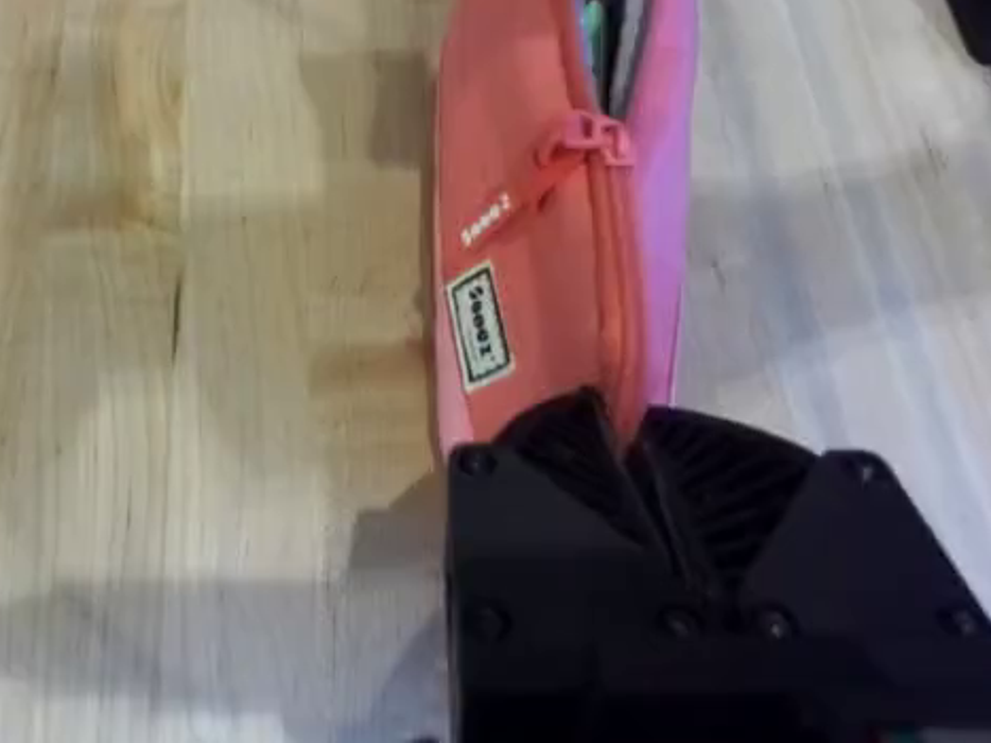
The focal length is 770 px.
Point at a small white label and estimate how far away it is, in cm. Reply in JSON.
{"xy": [482, 325], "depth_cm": 21.9}
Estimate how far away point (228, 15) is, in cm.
32.1
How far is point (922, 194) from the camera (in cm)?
35.6
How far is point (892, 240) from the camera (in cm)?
34.2
